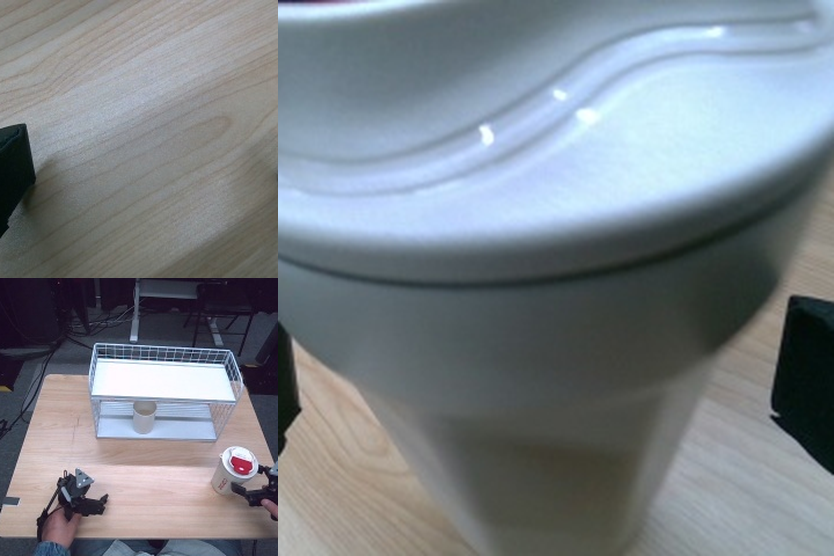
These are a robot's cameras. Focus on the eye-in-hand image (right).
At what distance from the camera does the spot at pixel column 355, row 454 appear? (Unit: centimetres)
17.5 cm
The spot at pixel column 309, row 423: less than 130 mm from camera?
no
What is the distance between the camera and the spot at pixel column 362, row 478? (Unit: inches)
6.7 in
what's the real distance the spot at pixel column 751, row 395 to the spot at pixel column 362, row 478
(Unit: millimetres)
143 mm
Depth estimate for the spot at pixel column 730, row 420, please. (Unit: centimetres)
18.7 cm
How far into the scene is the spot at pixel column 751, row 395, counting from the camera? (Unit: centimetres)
19.3 cm
